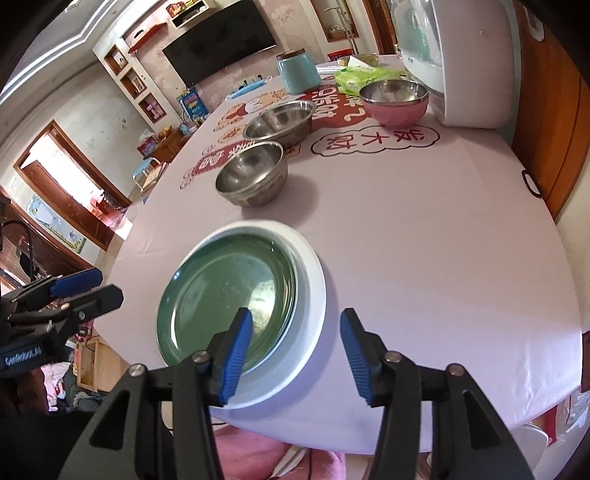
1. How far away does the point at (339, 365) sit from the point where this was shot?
18.1 centimetres
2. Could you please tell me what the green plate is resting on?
A larger white plate
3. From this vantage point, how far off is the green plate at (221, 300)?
23.8 centimetres
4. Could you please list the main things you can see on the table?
There are a green plate, a white plate, metal bowls, a pink bowl, a teal cup, a bright green plastic bag and a white appliance.
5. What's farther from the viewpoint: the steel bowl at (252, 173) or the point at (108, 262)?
the point at (108, 262)
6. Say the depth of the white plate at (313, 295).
19.8 centimetres
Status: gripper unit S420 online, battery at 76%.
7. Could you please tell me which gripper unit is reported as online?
S420
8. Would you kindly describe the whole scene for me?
A home interior is seen from above a table with a pale, printed cloth, which holds plates, metal bowls and a white appliance. Black gripper jaws with blue tips reach in from the bottom edge. A wall-mounted television, shelves and an open doorway are visible in the background.
